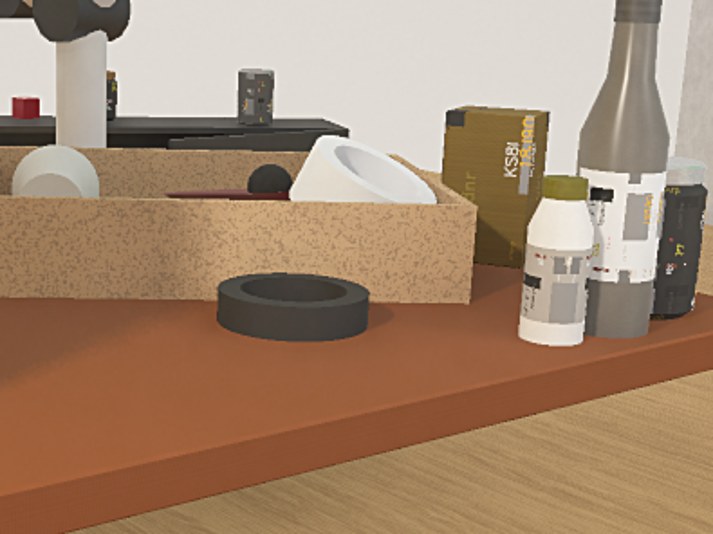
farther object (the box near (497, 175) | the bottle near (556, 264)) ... The box
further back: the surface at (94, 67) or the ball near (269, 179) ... The surface at (94, 67)
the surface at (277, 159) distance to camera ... 128.2 cm
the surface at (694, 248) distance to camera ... 101.2 cm
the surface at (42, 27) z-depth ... 146.5 cm
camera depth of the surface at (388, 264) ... 101.9 cm
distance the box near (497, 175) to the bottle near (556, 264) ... 26.2 cm
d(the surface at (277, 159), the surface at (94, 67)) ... 31.3 cm
